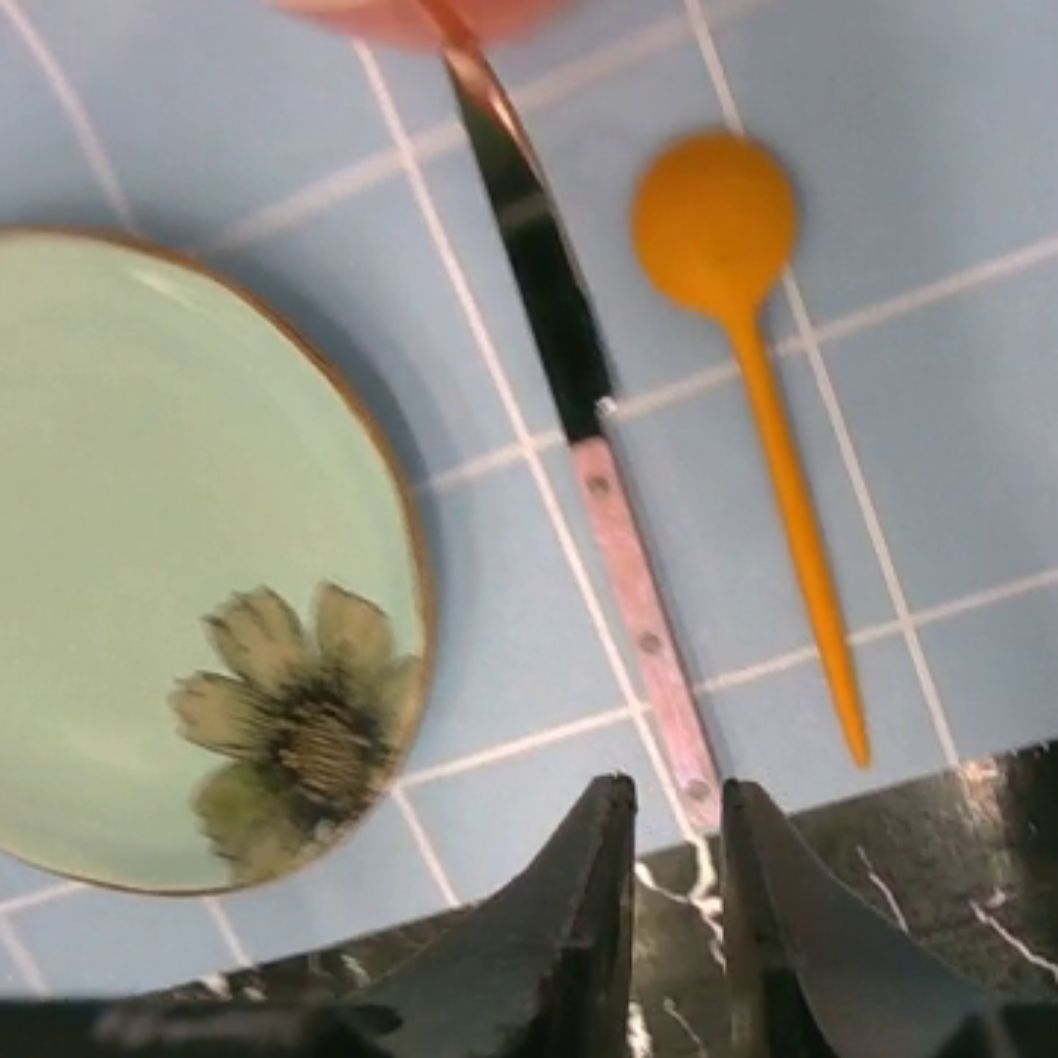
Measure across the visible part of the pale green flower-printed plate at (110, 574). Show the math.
Real span ≈ 19.4 cm
Edges: (110, 239), (110, 883)
Span in pixels = 883 - 239 = 644 px
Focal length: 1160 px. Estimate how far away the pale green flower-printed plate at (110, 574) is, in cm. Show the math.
Distance from the camera = focal length * real span / span in pixels = 1160 * 19.4 / 644 = 34.9 cm
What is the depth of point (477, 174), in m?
0.300
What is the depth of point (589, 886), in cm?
10.8
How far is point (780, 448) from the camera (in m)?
0.307
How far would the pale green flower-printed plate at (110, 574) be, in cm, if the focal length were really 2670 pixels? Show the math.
Distance from the camera = focal length * real span / span in pixels = 2670 * 19.4 / 644 = 80.4 cm
